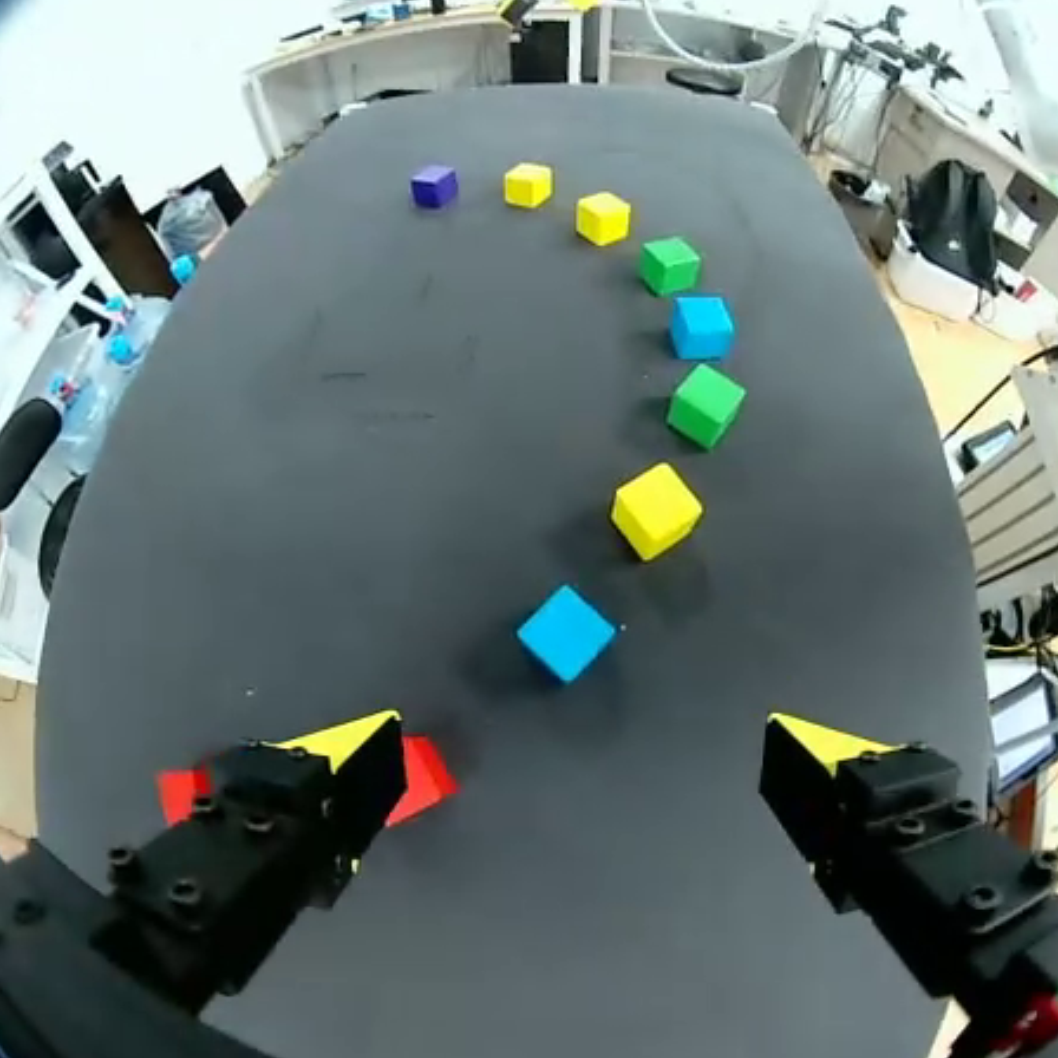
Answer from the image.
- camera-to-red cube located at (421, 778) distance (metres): 0.181
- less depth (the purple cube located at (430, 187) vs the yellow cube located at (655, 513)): yellow cube
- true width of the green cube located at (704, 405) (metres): 0.035
